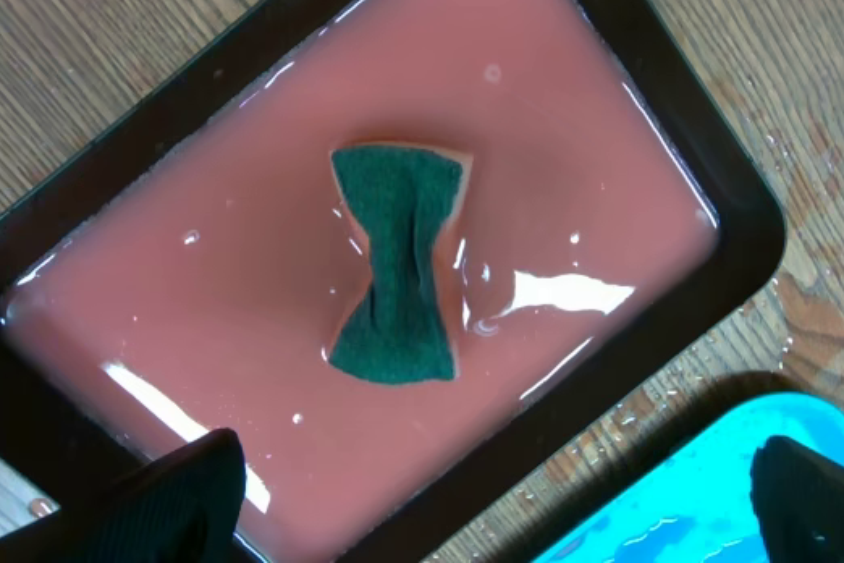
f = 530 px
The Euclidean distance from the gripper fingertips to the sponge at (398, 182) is 11.7 cm.
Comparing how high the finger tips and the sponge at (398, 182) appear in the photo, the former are lower.
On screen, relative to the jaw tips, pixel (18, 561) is lower.
